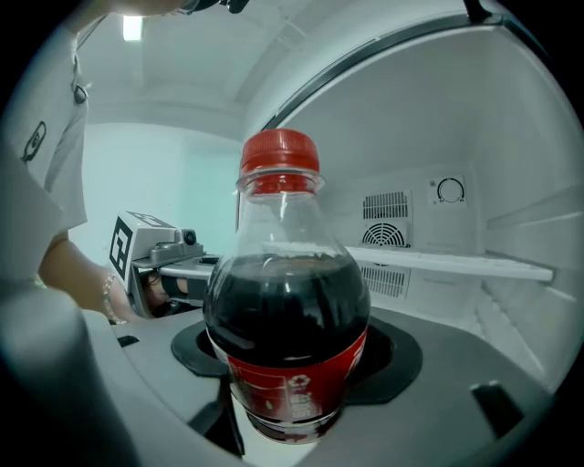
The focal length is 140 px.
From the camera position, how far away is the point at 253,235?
3.42 inches

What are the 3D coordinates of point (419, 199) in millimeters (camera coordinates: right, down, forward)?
(215, -58, 182)

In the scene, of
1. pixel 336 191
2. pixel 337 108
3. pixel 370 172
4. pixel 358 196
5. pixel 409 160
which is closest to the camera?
pixel 337 108

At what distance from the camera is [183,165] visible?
1389 millimetres

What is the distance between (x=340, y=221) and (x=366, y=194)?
3.32 inches

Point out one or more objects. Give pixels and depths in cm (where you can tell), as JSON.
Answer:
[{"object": "back-wall vents", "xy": [386, 236], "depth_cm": 22.4}, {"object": "white shelf", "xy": [456, 264]}, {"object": "cola bottle", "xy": [285, 337]}]

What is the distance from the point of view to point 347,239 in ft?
0.996

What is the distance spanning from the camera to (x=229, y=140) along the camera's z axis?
1707mm

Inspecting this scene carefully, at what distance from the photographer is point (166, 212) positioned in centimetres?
131.2

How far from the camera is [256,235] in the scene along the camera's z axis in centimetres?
8.7

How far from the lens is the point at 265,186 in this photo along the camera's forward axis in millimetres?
92

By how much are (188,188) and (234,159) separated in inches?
29.45

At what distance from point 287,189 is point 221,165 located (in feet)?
6.705

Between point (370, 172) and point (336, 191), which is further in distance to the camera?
point (336, 191)

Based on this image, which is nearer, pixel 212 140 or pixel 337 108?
pixel 337 108

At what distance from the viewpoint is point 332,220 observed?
1.099ft

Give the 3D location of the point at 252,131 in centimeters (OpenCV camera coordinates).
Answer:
(-54.3, -136.0, 156.4)

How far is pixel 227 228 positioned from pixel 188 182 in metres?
0.781
